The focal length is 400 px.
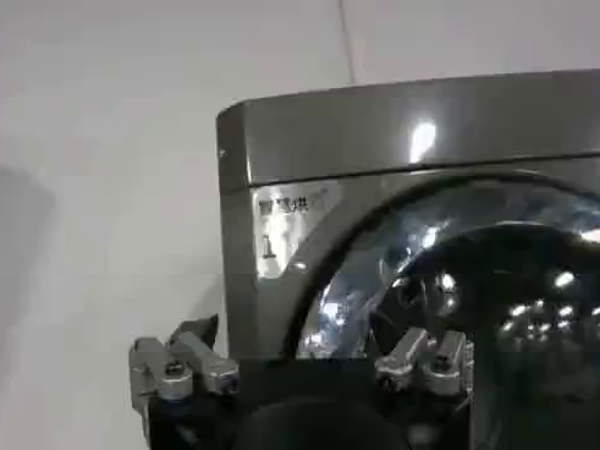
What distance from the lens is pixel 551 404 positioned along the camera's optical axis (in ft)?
1.708

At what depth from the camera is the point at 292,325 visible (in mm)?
500

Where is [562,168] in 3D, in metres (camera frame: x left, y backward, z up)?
(-0.355, -0.562, 0.077)

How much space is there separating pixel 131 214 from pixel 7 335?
1.729 ft

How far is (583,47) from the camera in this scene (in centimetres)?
151.8

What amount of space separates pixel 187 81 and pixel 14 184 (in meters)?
0.700

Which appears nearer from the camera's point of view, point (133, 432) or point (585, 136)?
point (585, 136)

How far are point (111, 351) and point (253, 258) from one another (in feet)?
2.978

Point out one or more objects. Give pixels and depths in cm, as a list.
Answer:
- door [523, 306]: 54.1 cm

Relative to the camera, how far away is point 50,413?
113.9 centimetres

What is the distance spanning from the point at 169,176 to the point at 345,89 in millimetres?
922

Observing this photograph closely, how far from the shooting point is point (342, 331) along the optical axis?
1.572 feet

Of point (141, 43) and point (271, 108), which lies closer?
point (271, 108)

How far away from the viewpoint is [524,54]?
4.942 feet

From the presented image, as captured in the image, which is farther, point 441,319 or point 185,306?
point 185,306

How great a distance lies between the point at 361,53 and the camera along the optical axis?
1.497 m

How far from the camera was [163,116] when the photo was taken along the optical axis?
1.413m

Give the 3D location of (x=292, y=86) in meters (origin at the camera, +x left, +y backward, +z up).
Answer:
(0.028, -1.455, 0.498)
